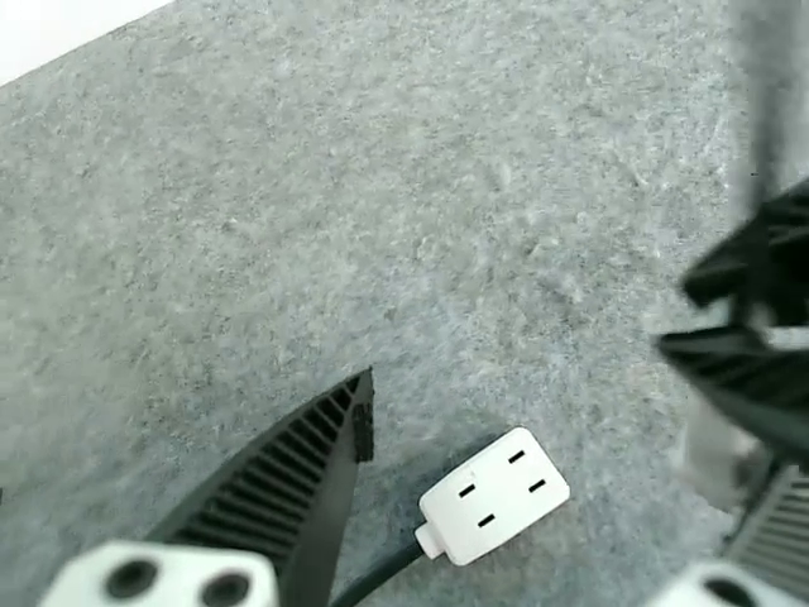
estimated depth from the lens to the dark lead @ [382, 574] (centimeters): 21
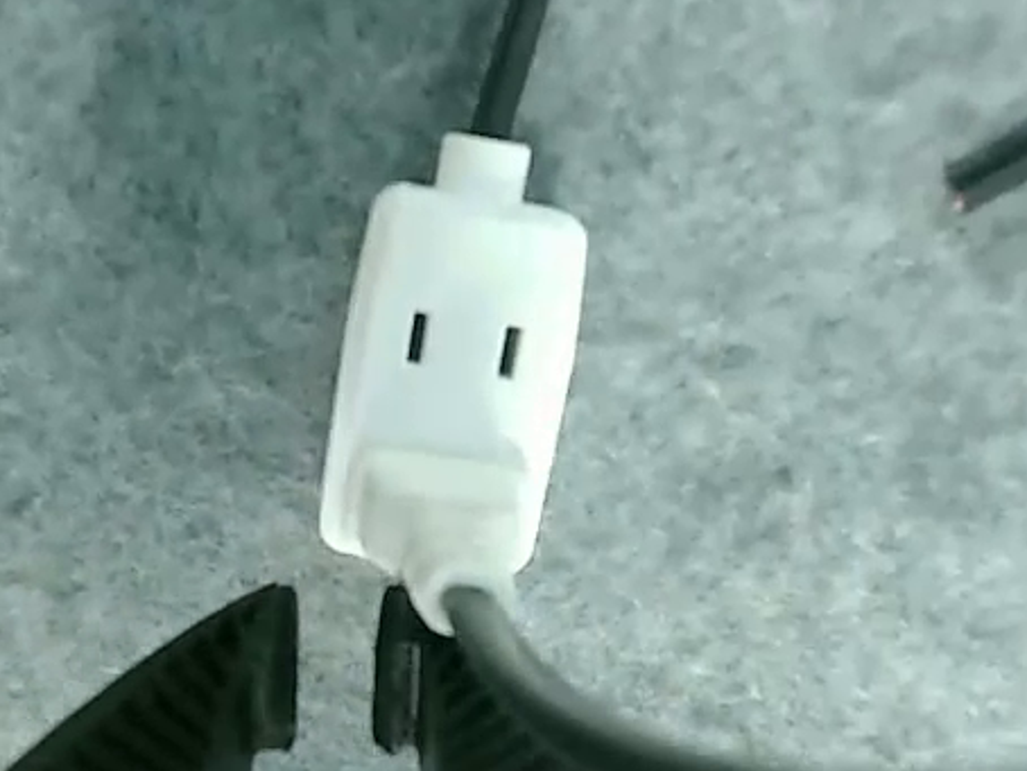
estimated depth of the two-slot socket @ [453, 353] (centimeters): 13
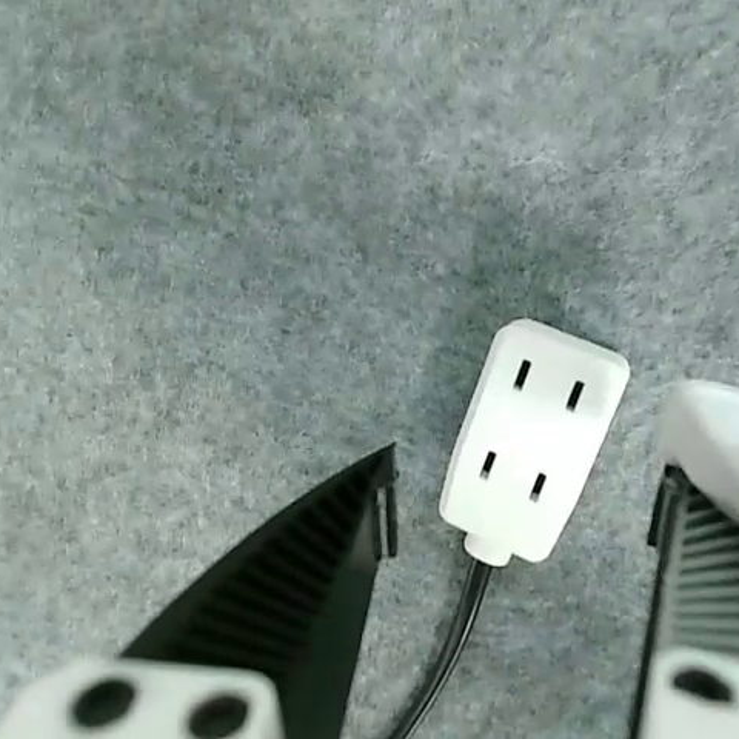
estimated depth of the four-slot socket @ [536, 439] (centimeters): 17
